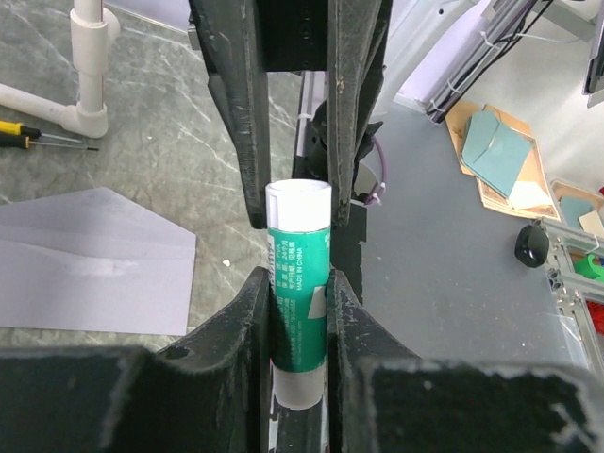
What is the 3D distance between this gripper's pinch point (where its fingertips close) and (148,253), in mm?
389

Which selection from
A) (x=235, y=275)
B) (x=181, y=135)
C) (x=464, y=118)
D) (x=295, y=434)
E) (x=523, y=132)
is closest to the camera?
(x=295, y=434)

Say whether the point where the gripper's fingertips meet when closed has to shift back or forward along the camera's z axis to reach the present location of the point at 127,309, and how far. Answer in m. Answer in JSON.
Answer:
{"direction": "forward", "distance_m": 0.307}

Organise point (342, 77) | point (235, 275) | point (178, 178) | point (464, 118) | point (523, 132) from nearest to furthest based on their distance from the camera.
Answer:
1. point (342, 77)
2. point (235, 275)
3. point (178, 178)
4. point (464, 118)
5. point (523, 132)

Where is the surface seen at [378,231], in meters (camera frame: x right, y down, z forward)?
(0.122, 0.008, 0.642)

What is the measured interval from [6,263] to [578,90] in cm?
126.7

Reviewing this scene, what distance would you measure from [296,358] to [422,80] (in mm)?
831

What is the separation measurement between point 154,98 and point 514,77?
0.841 m

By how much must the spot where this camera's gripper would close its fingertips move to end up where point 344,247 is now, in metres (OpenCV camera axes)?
(0.063, 0.013, 0.451)

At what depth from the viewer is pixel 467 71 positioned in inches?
30.55

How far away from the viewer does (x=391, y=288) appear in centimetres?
59.2

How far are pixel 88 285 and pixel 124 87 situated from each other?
321mm

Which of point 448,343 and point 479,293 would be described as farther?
point 479,293

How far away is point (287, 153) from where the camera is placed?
0.668 metres

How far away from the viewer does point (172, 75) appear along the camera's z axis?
0.669 m

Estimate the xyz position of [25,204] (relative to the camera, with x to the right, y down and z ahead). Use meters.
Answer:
(-0.312, -0.025, 0.472)

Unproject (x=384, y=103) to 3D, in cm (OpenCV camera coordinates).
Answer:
(10.5, -15.6, 51.2)

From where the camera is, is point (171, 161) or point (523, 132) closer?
point (171, 161)

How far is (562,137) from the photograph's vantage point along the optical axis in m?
1.163

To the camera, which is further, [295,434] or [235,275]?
[235,275]

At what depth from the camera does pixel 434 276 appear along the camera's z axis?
63.3 centimetres

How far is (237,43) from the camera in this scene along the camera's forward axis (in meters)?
0.117

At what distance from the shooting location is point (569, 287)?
0.721m

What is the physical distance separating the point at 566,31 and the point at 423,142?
33.6 cm

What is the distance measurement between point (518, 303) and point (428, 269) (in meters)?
0.180

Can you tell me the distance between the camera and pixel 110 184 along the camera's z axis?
53.0 centimetres

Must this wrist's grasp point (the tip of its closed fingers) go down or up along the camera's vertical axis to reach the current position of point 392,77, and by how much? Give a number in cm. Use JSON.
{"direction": "up", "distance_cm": 19.9}
